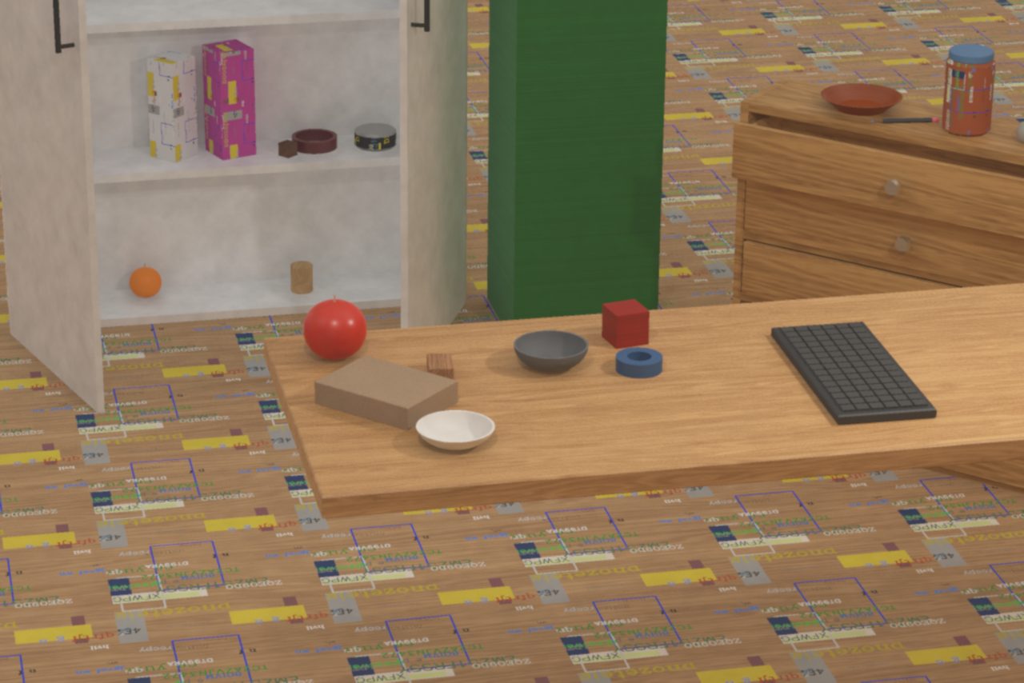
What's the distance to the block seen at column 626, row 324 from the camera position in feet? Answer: 12.7
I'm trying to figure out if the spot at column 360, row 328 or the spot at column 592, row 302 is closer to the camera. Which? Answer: spot at column 360, row 328
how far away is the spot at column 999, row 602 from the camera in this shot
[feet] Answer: 15.5
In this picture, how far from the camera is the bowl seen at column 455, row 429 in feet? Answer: 11.8
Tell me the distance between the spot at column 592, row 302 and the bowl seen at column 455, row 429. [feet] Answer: 7.0
